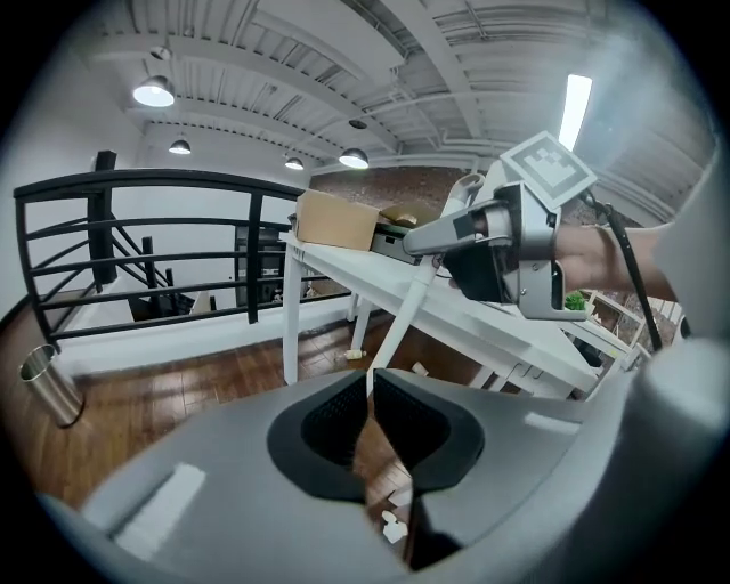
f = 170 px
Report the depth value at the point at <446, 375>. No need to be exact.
Its depth is about 1099 mm.
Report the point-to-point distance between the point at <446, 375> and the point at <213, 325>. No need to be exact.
About 1602 mm, straight-line.
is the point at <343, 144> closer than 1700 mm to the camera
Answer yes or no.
No.
